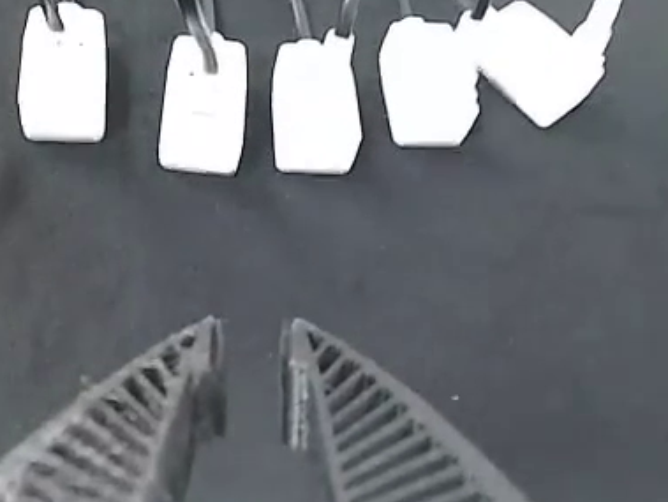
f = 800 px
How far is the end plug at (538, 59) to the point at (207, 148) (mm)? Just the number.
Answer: 137
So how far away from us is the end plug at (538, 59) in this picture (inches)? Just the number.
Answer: 12.6
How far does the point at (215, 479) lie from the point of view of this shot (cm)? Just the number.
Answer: 25.1
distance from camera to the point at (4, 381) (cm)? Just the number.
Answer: 24.4
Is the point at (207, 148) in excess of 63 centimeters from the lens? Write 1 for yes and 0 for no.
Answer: 0
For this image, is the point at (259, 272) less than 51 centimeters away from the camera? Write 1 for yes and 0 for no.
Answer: 1
